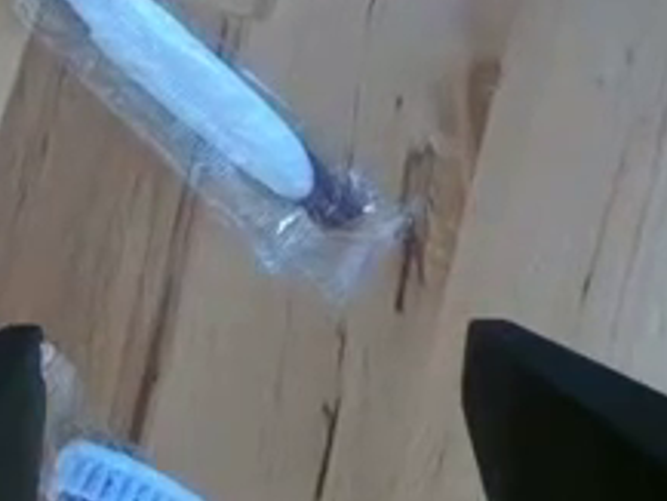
<question>Any idea how far the spot at (579, 391) is from the spot at (7, 459)?
Options: 3.3in | 2.0in</question>
<answer>2.0in</answer>
<question>Along the viewing direction, how far away is the spot at (579, 391)?
Options: 13.8in | 27.2in | 7.0in | 3.6in</question>
<answer>3.6in</answer>
<question>If I'm looking through this camera, how far away is the spot at (182, 477)?
Options: 6.9in | 11.4in</question>
<answer>6.9in</answer>
<question>Say which is more distant from the camera: the spot at (7, 459) or the spot at (355, 259).
Options: the spot at (7, 459) | the spot at (355, 259)</question>
<answer>the spot at (355, 259)</answer>
